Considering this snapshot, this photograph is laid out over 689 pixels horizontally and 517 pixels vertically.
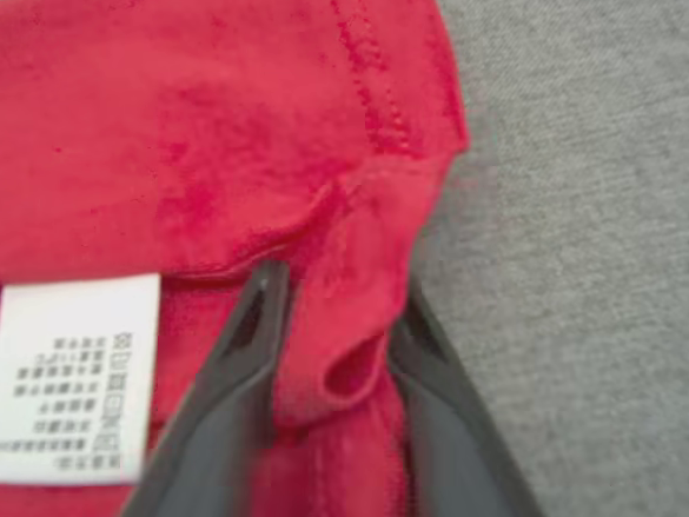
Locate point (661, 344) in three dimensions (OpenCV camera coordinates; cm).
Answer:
(4.8, 1.3, 9.1)

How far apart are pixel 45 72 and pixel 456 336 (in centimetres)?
9.8

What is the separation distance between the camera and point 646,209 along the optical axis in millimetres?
101

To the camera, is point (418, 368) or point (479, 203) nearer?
point (418, 368)

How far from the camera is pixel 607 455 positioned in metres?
0.085

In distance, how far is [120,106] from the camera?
11.2 cm

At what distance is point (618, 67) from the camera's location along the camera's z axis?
0.114 metres

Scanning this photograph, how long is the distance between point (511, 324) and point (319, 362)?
3.4 centimetres

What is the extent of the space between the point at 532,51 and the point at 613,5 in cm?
2.1

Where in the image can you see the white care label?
(60,380)

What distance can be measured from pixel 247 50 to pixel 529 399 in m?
0.081

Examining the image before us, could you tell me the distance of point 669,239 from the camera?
3.85 inches

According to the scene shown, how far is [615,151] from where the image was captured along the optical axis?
10.6 centimetres

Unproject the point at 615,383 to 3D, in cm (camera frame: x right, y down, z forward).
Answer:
(4.0, 1.8, 8.9)

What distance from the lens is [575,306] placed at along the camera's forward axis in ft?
0.311

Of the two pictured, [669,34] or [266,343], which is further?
[669,34]

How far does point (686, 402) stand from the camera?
0.087 m
